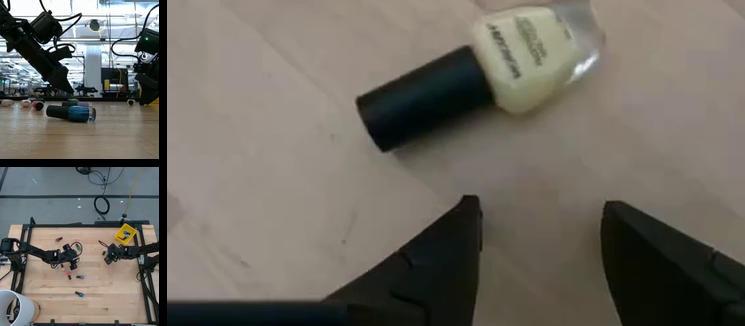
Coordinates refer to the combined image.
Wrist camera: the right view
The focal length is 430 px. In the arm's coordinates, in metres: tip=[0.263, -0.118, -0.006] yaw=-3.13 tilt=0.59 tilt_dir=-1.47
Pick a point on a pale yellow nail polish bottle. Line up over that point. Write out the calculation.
Pale yellow nail polish bottle: at (477, 69)
Spot straight below the gripper: (538, 214)
Error right in the image ≈ -0.015 m
Error up in the image ≈ 0.034 m
Image right, in the arm's axes = (cos(yaw), sin(yaw)) = (cos(-3.13), sin(-3.13)) = (-1.000, -0.012)
Image up, in the arm's axes = (-sin(yaw), cos(yaw)) = (0.012, -1.000)
Move = error right × image right + error up × image up = -0.015 × (-1.000, -0.012) + 0.034 × (0.012, -1.000) = (0.015, -0.034) m
Goal = tip + move = (0.263, -0.118) + (0.015, -0.034) = (0.278, -0.152) m
Length of the move = √(0.015² + (-0.034)²) = 0.037 m
Already lined up (within 0.02 m)? 0.037 ≥ 0.02, so no
